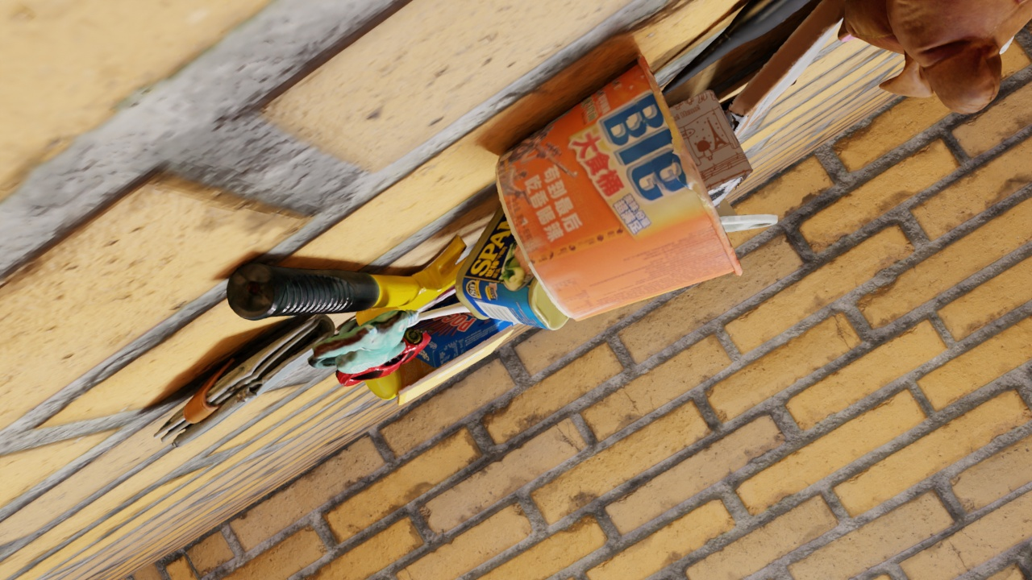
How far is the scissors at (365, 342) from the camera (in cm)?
78.6
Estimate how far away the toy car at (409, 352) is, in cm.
76.5
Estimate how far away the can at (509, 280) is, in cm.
59.1
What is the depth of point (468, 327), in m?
0.892
